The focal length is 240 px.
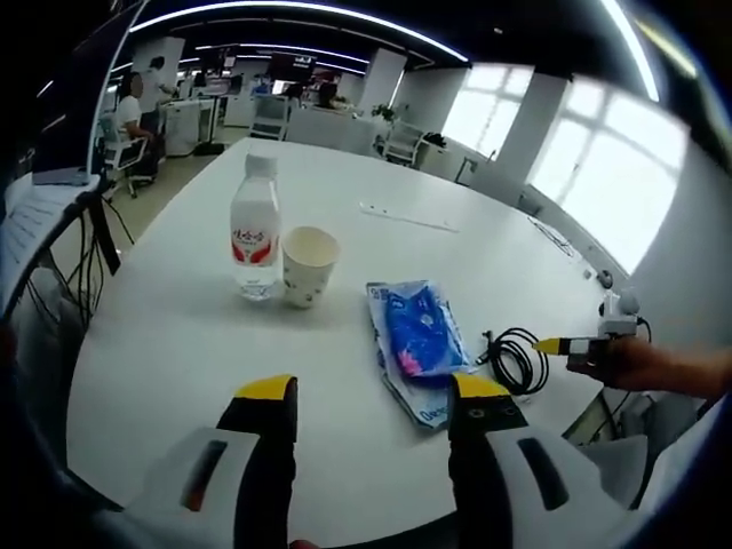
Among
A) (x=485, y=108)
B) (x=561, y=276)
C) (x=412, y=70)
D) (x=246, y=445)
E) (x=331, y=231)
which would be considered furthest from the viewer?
(x=412, y=70)

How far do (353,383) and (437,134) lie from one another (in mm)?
3805

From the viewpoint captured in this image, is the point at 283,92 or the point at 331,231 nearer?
the point at 331,231

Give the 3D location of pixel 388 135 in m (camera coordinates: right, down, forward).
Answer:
(0.204, -1.906, 2.973)

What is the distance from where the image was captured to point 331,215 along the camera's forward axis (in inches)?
19.44

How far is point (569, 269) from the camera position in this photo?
0.885 metres

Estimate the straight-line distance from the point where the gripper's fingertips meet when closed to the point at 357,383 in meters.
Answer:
0.135

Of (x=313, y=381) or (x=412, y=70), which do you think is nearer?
(x=313, y=381)

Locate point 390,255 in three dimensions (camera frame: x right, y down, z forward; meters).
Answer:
(0.031, -0.032, 0.446)

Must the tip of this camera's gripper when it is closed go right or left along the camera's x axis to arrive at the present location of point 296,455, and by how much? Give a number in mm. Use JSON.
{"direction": "left", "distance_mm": 65}

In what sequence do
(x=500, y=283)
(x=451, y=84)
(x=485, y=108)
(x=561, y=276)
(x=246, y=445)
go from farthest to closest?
(x=451, y=84) > (x=485, y=108) > (x=561, y=276) > (x=500, y=283) > (x=246, y=445)

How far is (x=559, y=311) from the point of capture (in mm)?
522

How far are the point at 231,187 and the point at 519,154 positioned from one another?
323.9 cm

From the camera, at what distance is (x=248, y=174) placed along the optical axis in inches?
7.38

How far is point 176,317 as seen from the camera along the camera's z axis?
212 millimetres

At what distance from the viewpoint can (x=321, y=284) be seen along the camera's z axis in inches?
10.72

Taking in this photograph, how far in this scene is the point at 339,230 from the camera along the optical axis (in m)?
0.456

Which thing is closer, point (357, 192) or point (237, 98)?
point (357, 192)

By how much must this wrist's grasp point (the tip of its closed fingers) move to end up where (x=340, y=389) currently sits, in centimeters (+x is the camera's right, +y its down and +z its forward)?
(-3.2, 7.0, 10.4)

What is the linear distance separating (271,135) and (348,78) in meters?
3.848

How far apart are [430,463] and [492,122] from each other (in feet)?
13.450

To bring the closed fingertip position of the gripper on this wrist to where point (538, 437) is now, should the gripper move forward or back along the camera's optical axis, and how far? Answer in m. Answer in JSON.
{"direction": "back", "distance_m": 0.074}

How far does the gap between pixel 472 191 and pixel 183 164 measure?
3170 millimetres

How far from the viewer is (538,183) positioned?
230.3 cm

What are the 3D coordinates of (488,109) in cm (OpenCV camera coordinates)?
(185.0, -262.7, 290.0)

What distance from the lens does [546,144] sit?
2048mm

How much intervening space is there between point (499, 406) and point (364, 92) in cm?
619.6
